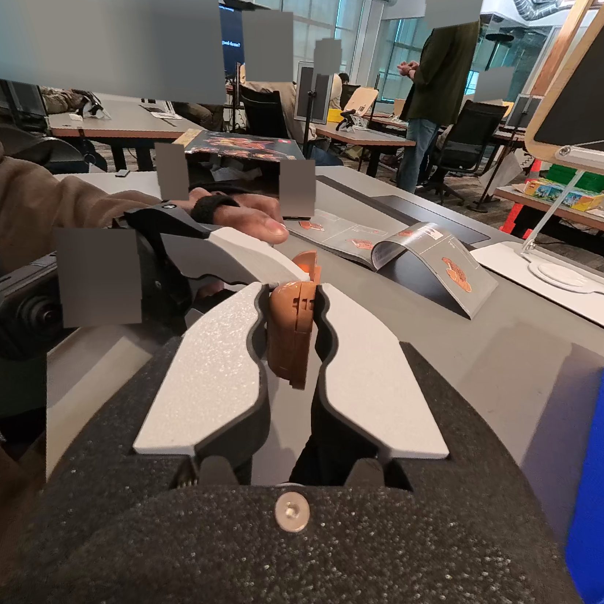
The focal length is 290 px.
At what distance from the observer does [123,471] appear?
5.7 centimetres

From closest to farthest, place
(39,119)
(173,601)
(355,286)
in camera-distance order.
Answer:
(173,601) → (355,286) → (39,119)

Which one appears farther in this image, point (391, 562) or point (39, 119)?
point (39, 119)

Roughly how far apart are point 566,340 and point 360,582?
0.422 m

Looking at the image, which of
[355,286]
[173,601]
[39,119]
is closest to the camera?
[173,601]

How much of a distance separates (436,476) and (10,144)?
55.9 centimetres

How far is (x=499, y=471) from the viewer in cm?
6.1

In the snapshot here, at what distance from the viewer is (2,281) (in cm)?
15.4

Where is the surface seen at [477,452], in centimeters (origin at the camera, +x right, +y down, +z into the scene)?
(3.8, 3.3, 6.4)

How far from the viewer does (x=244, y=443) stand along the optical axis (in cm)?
7.1

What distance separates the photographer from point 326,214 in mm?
563

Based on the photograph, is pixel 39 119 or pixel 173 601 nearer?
pixel 173 601

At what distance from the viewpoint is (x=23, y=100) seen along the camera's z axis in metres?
1.157

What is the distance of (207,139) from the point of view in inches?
24.24

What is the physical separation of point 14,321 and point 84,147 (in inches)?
70.80

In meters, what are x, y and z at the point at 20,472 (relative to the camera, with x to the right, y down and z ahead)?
(-0.194, 0.117, 0.195)

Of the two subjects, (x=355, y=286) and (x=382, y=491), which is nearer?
(x=382, y=491)

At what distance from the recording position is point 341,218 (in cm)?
56.6

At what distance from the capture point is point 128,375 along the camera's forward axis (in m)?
0.228

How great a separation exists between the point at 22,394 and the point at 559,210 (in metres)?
1.891

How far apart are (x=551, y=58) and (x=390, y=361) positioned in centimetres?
741.4

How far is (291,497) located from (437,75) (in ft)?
8.830

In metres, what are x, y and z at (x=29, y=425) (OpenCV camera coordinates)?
(-0.283, 0.128, 0.296)
